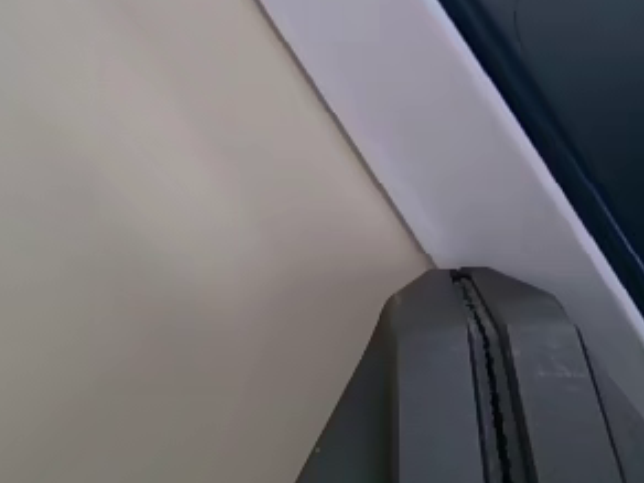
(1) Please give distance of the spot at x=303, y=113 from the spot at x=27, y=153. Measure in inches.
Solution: 1.3 inches.
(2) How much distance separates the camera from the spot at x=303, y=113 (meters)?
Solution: 0.104 meters.
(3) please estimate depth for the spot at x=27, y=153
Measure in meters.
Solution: 0.087 meters.
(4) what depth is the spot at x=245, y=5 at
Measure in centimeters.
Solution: 10.5 centimeters.
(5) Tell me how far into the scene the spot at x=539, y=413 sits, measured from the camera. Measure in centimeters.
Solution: 6.8 centimeters.
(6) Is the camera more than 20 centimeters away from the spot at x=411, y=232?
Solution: Nope.
